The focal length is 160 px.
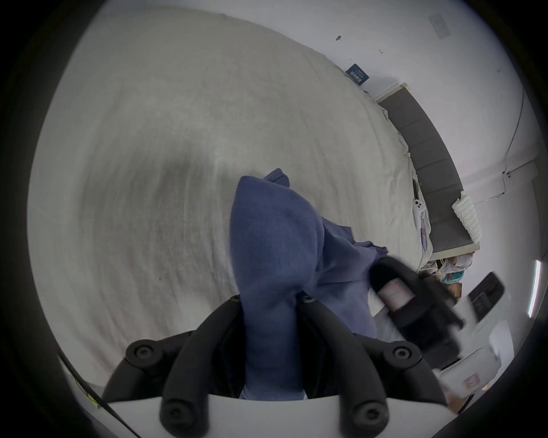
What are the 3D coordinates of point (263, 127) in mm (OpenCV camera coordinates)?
(-13, -107, 169)

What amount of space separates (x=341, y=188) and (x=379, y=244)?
14.6 centimetres

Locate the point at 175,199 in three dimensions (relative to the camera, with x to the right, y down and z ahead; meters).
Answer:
(-0.075, -0.015, 0.107)

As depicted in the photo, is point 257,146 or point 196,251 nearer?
point 196,251

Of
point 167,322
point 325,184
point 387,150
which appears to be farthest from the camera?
point 387,150

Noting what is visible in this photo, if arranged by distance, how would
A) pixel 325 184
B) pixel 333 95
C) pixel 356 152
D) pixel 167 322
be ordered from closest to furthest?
pixel 167 322 < pixel 325 184 < pixel 356 152 < pixel 333 95

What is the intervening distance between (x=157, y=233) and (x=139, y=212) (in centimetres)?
2.2

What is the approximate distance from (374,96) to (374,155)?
1068mm

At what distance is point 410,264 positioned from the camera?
39.7 cm

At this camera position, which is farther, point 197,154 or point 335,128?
point 335,128

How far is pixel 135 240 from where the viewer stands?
8.6 cm

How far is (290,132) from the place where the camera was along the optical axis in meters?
0.19

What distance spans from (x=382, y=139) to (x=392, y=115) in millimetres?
655

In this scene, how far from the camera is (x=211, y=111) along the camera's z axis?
0.447 ft

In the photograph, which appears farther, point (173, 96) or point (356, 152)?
point (356, 152)

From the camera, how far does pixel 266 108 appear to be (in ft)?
0.59

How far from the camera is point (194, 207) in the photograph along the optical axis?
114mm

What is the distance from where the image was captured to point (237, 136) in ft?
0.48

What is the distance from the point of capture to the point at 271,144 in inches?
6.67

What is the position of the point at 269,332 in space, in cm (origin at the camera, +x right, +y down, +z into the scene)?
(-0.3, 6.0, 7.2)

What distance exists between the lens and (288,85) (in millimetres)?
229

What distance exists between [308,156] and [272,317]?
0.19 metres

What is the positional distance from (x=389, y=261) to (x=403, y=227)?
1.336ft
